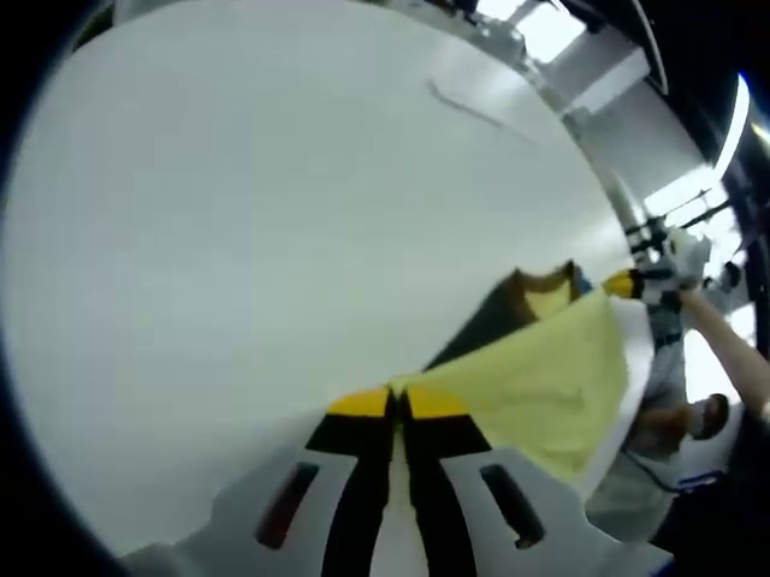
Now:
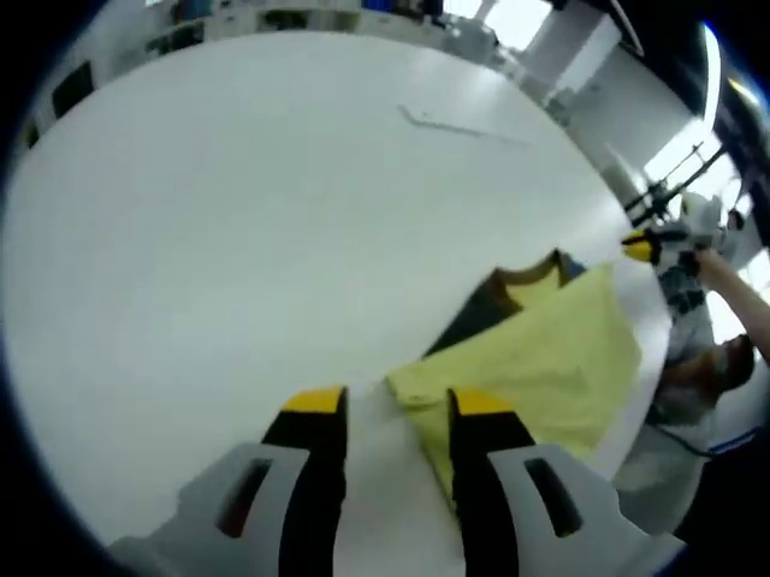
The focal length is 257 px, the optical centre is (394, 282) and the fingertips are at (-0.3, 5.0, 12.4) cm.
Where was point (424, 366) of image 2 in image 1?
[432, 375]
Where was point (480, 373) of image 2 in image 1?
[486, 386]
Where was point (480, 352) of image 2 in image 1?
[488, 364]
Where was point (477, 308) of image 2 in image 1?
[493, 311]
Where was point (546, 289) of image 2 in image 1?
[558, 301]
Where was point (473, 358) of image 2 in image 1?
[482, 369]
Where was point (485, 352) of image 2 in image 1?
[492, 365]
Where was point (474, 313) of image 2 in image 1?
[490, 317]
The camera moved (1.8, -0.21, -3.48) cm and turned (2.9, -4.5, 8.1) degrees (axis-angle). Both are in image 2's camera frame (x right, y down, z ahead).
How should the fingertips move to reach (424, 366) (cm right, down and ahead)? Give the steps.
Match in image 1: (432, 375)
Lens distortion: small
Without the rotation = (432, 375) rotated by (-2.9, 4.5, -8.1) degrees = (468, 384)
Shift in x = 468 - 424 = 44 px
Pixels from centre = 468 - 394 = 74 px
Depth = (focal length * move right - pixels from centre * move ahead) / shift = (257 * 1.8 - 74 * (-3.48)) / 44 = (462.6 - (-257.52)) / 44 = 720.12 / 44 = 16.4 cm
Right of the camera ~ 2.0 cm
Down from the camera ~ 5.6 cm
Offset = (right, down, depth) - fingertips = (2.0, 5.6, 16.4) - (-0.3, 5.0, 12.4) = (2.3, 0.6, 4.0) cm
Would the fingertips close on that exact spot? no
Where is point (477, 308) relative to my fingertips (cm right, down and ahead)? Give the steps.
Match in image 1: (493, 311)
Lens distortion: small
Without the rotation = (493, 311) rotated by (-2.9, 4.5, -8.1) degrees = (522, 309)
Shift in x = 522 - 477 = 45 px
Pixels from centre = 522 - 394 = 128 px
Depth = (focal length * move right - pixels from centre * move ahead) / shift = (257 * 1.8 - 128 * (-3.48)) / 45 = (462.6 - (-445.44)) / 45 = 908.04 / 45 = 20.2 cm
Right of the camera ~ 6.8 cm
Down from the camera ~ 2.1 cm
Offset = (right, down, depth) - fingertips = (6.8, 2.1, 20.2) - (-0.3, 5.0, 12.4) = (7.1, -2.9, 7.8) cm
Would the fingertips close on that exact spot? no
